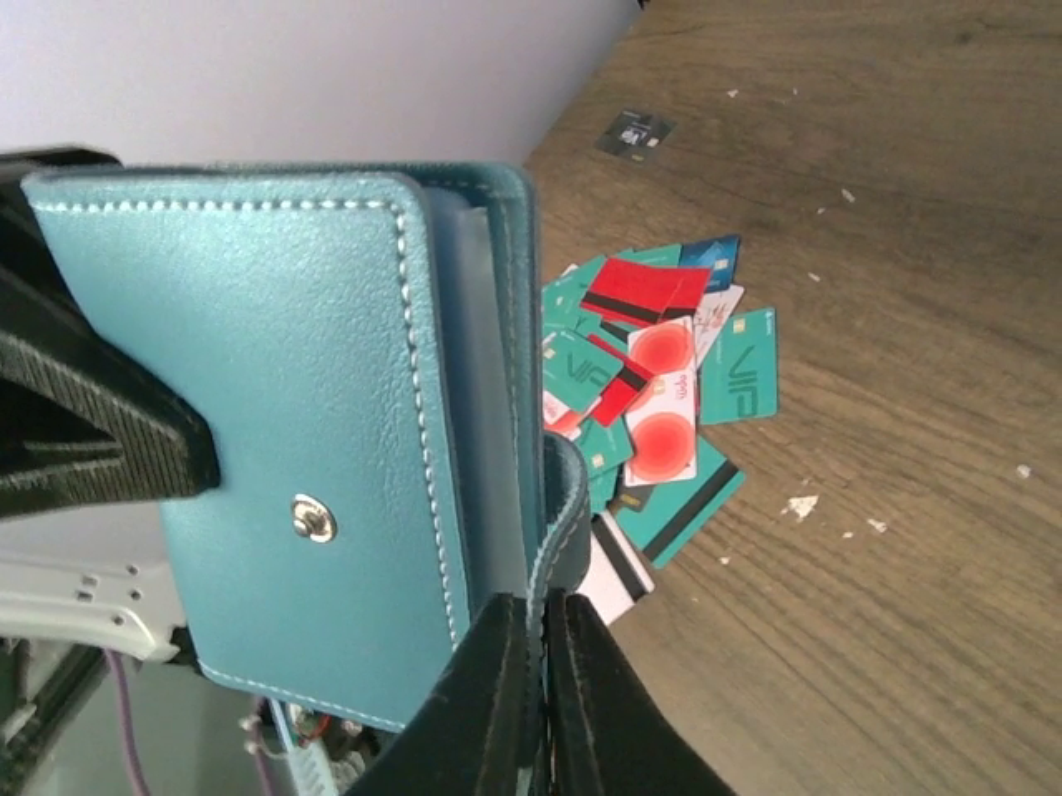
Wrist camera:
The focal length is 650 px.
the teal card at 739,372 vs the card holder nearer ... card holder
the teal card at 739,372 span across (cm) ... 5.2
